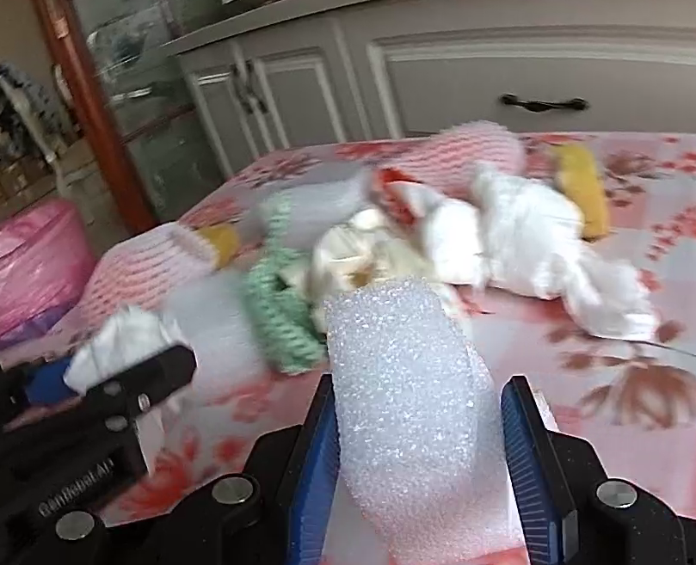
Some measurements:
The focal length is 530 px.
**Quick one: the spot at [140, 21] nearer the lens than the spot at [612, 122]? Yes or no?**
no

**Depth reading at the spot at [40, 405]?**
About 0.19 m from the camera.

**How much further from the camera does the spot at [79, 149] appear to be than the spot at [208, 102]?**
Looks like 1.23 m.

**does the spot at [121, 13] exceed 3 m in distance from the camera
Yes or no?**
no

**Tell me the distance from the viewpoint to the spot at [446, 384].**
Depth: 0.12 m.

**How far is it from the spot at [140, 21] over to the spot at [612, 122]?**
1.45 m or so.

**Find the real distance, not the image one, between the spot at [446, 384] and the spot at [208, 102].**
The distance is about 1.41 m.

